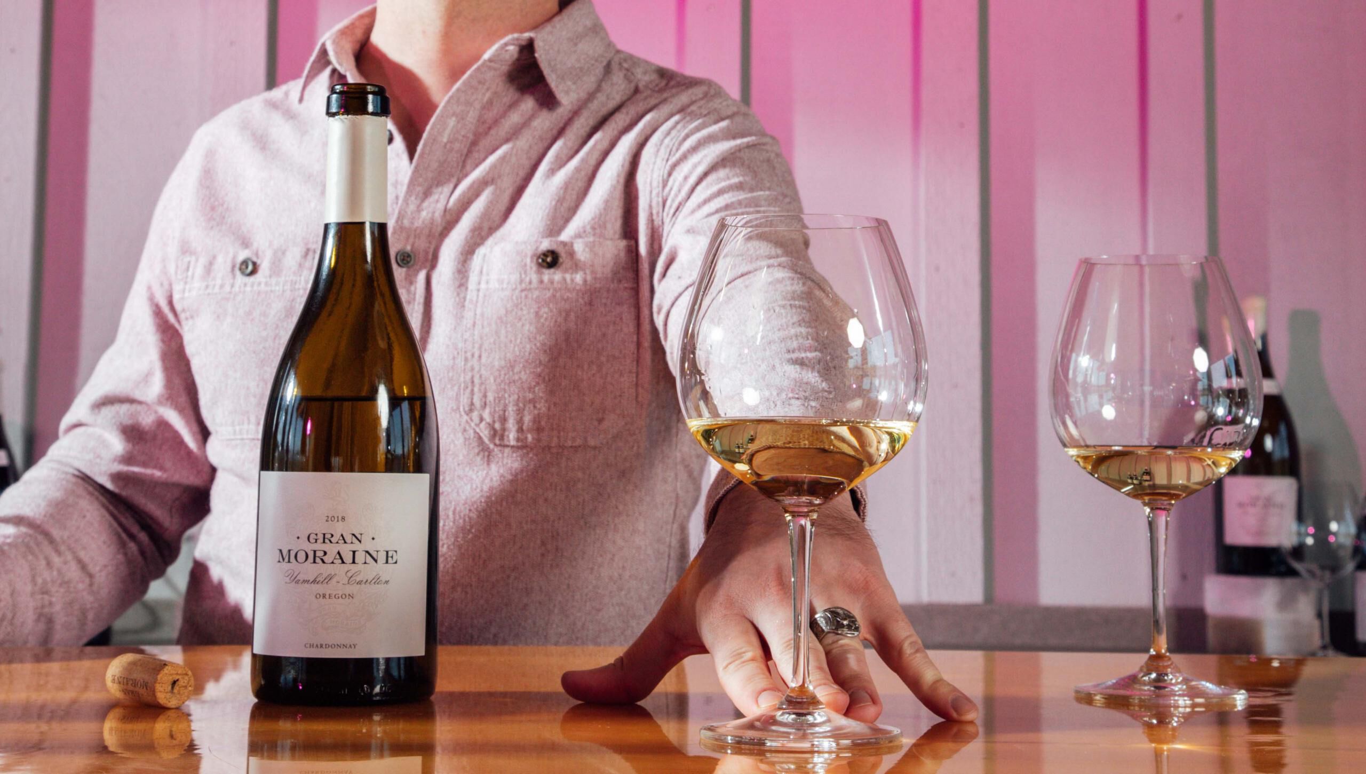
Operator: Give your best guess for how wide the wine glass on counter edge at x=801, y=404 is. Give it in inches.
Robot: approximately 4 inches
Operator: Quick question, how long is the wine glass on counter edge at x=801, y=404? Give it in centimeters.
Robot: approximately 23 centimeters
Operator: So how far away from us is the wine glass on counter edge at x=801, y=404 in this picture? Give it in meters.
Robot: approximately 0.83 meters
